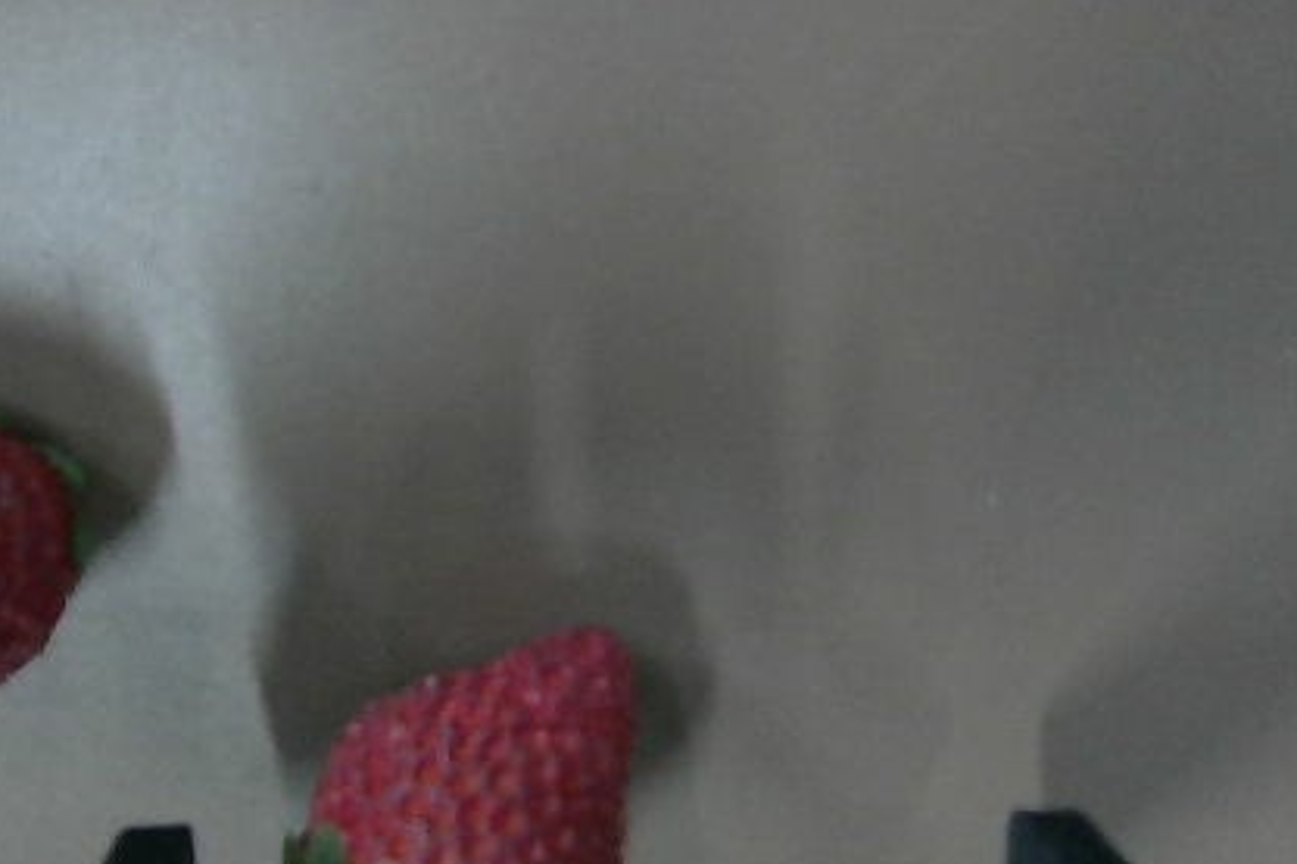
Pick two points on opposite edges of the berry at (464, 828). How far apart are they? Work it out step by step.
True size ~ 2.9 cm
Edges: (310, 828), (621, 828)
Size in pixels = 621 - 310 = 311 px
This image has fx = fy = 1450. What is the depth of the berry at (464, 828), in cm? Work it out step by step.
Depth = focal length * true size / size in pixels = 1450 * 2.9 / 311 = 13.5 cm
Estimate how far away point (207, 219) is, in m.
0.133
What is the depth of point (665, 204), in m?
0.129
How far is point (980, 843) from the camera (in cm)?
15.3
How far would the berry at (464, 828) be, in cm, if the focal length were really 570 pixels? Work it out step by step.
Depth = focal length * true size / size in pixels = 570 * 2.9 / 311 = 5.3 cm
